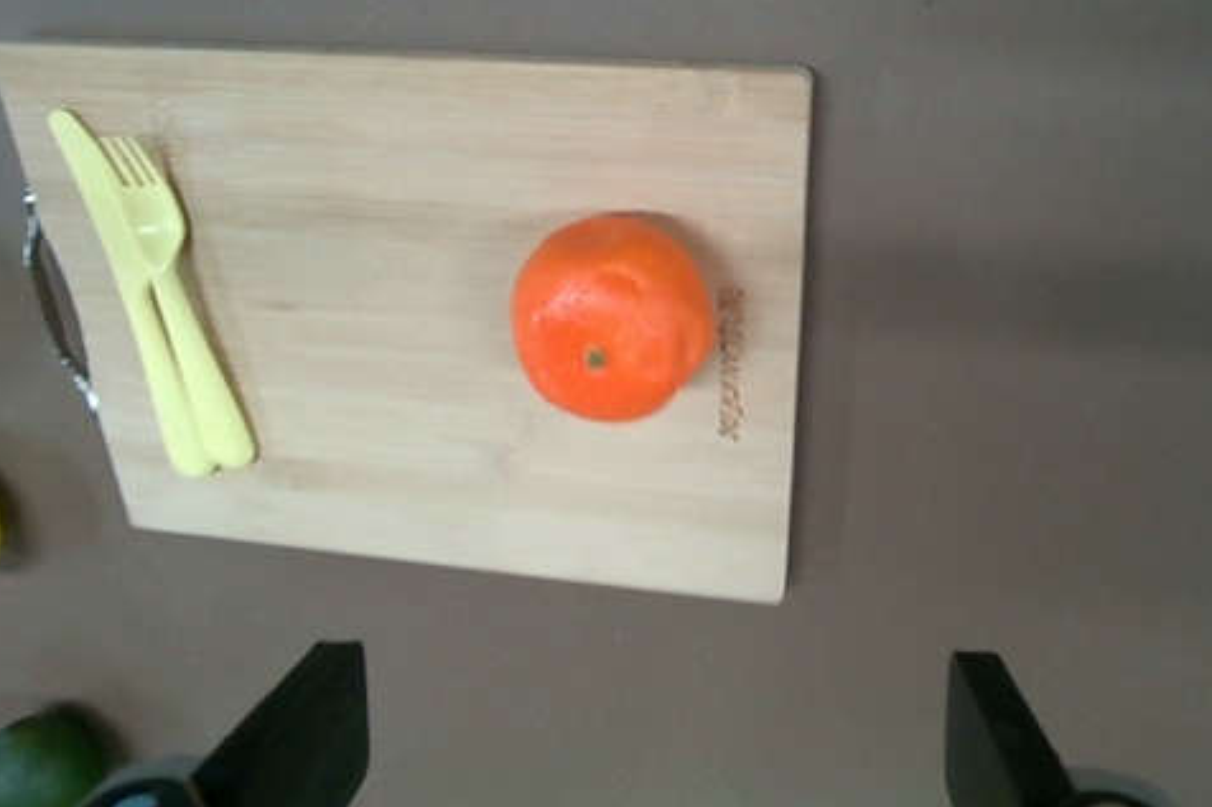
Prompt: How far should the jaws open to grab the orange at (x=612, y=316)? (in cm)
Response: 7.3 centimeters

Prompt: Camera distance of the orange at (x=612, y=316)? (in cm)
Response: 34.4 centimeters

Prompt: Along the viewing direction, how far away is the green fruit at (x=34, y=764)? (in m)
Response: 0.556 meters

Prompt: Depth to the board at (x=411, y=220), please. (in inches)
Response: 15.7 inches

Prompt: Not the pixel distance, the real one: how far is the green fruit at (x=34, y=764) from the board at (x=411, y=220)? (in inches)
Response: 16.7 inches

